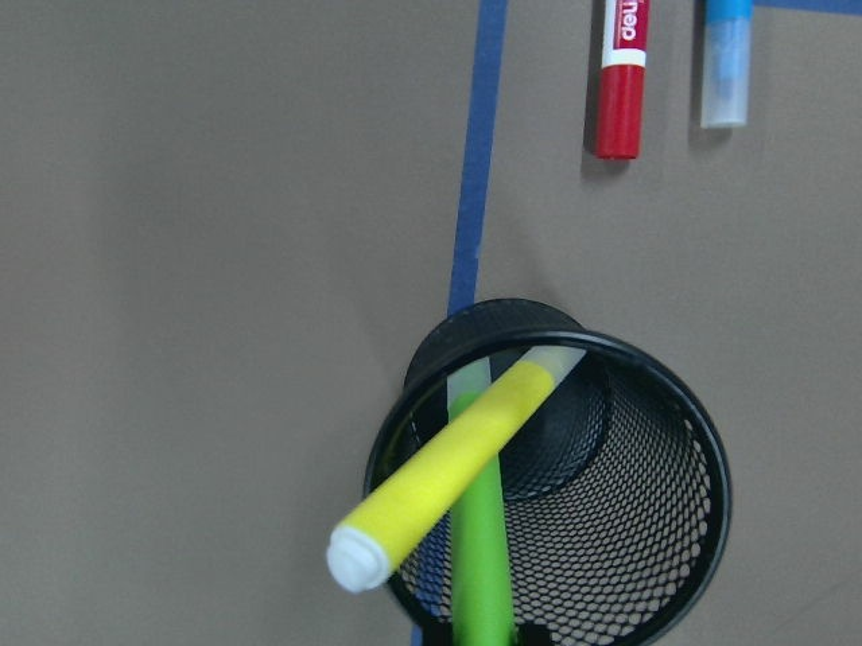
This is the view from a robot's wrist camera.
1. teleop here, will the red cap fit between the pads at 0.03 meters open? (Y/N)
Y.
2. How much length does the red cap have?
In the real world, the longest dimension of the red cap is about 0.031 meters.
